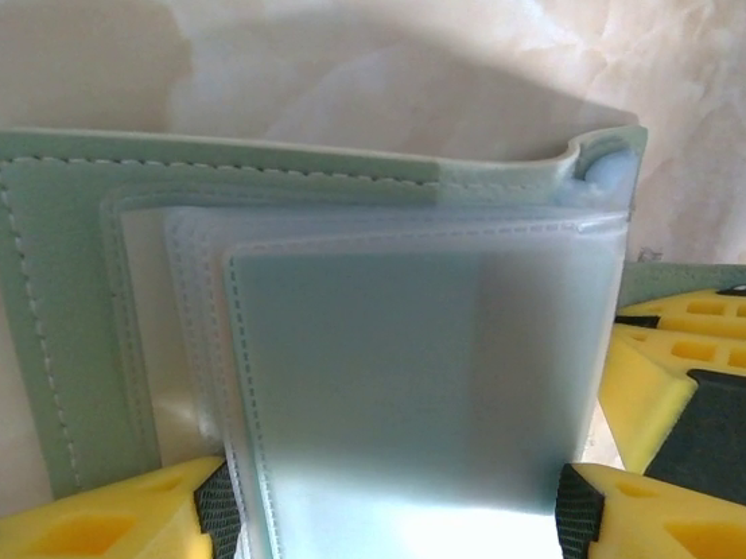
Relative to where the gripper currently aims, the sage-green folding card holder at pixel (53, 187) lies 4.6 cm to the left and 5.4 cm up.
